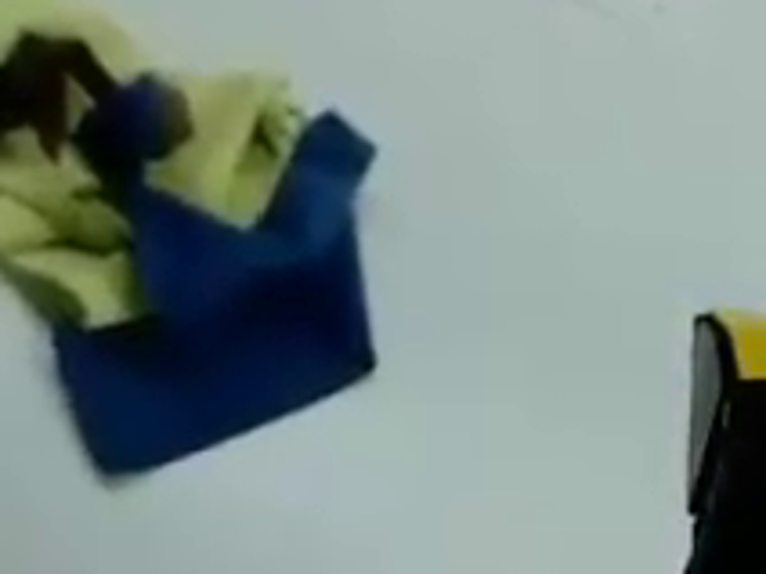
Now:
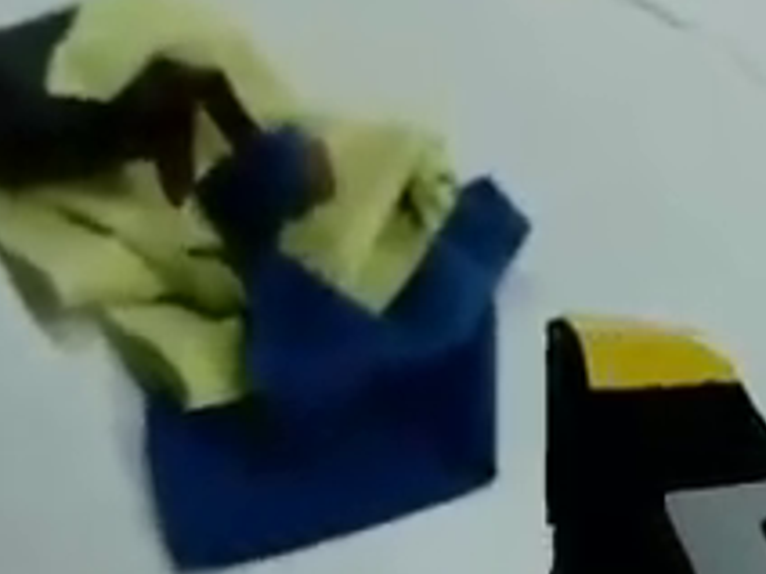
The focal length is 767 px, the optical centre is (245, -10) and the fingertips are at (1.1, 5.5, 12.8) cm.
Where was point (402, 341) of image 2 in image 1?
[268, 252]
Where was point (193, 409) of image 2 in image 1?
[92, 329]
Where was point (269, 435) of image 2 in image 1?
[166, 346]
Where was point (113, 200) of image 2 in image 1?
[0, 163]
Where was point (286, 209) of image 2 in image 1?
[149, 150]
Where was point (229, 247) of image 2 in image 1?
[106, 187]
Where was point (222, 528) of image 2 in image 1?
[137, 434]
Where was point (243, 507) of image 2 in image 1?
[153, 412]
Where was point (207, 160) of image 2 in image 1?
[77, 116]
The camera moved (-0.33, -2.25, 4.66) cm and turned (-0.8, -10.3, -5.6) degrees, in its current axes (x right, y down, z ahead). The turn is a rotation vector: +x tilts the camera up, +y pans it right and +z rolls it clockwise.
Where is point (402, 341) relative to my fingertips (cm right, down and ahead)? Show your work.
In image 1: (268, 252)
Lens distortion: too large to triangulate
Depth ≈ 26.2 cm
Right of the camera ≈ 5.9 cm
Down from the camera ≈ 13.2 cm
From the fingertips = (right, down, depth) − fingertips = (5.9, 13.2, 26.2) − (1.1, 5.5, 12.8) = (4.8, 7.7, 13.4) cm
Between the fingers? no
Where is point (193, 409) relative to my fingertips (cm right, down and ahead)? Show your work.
In image 1: (92, 329)
Lens distortion: too large to triangulate
Depth ≈ 24.8 cm
Right of the camera ≈ -1.9 cm
Down from the camera ≈ 15.2 cm
From the fingertips = (right, down, depth) − fingertips = (-1.9, 15.2, 24.8) − (1.1, 5.5, 12.8) = (-3.0, 9.7, 12.0) cm
Between the fingers? no
